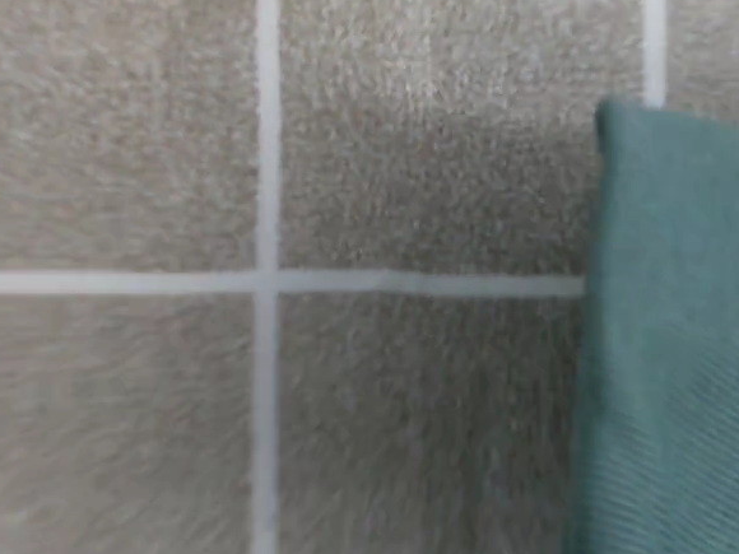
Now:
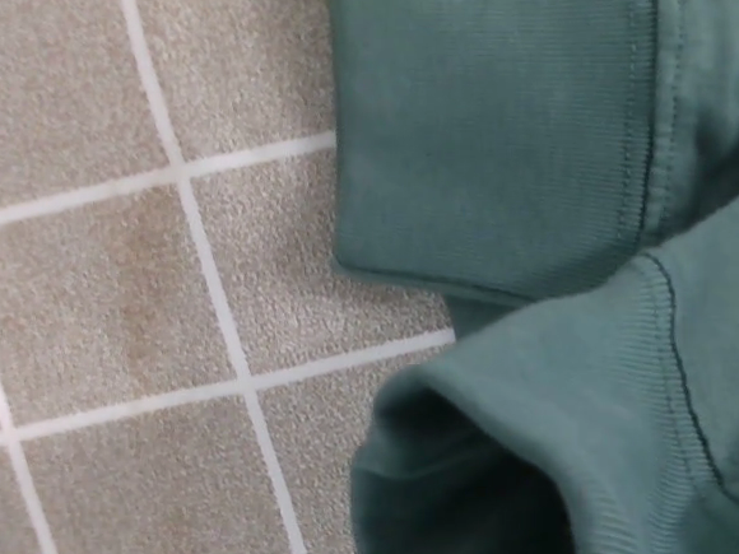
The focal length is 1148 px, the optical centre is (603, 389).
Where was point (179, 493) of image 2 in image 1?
out of view
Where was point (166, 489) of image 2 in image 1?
out of view
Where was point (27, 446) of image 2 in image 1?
out of view
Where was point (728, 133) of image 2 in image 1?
out of view
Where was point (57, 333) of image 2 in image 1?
out of view
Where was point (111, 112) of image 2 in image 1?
out of view
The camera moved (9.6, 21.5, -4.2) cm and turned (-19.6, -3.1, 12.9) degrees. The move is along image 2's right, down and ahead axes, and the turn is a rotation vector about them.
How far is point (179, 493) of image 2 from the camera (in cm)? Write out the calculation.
Same point in image 1: out of view, so can't triangulate
Depth ≈ 21.9 cm
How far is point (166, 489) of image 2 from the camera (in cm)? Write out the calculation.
Same point in image 1: out of view, so can't triangulate
Depth ≈ 21.9 cm
